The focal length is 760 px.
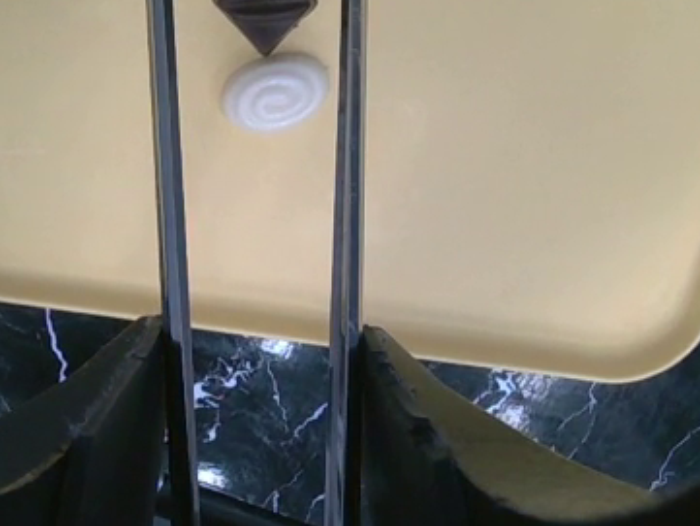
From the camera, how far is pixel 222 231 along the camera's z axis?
0.29 m

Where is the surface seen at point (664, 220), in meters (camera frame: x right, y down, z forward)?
(0.120, -0.017, 0.303)

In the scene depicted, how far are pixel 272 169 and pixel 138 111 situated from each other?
0.05 meters

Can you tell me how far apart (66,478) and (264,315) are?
0.741ft

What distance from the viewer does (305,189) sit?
0.28 meters

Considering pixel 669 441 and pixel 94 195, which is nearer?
pixel 94 195

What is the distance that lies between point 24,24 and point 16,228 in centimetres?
7.7

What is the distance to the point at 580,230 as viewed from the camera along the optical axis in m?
0.30

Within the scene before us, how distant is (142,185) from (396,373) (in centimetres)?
18.8

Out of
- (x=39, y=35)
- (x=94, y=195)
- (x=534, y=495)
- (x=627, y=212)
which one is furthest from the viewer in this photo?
(x=627, y=212)

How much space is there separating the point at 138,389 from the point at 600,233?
0.763ft

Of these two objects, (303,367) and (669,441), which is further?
(669,441)

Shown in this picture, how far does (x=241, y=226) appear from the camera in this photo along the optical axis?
287 mm

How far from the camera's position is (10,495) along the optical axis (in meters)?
0.06

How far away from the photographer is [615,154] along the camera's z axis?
0.29 meters

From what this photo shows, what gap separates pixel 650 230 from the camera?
304 millimetres

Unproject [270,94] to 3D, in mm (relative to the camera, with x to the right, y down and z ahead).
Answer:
(-28, -58, 258)

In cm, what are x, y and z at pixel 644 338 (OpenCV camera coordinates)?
(11.9, 3.1, 32.1)

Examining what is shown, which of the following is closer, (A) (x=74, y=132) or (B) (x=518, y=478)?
(B) (x=518, y=478)

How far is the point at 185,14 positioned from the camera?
0.832 feet

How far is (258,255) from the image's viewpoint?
29.3cm

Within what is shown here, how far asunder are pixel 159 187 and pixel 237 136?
0.04 metres

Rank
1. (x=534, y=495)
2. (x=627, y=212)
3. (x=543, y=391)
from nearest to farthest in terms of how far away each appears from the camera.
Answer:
(x=534, y=495)
(x=627, y=212)
(x=543, y=391)
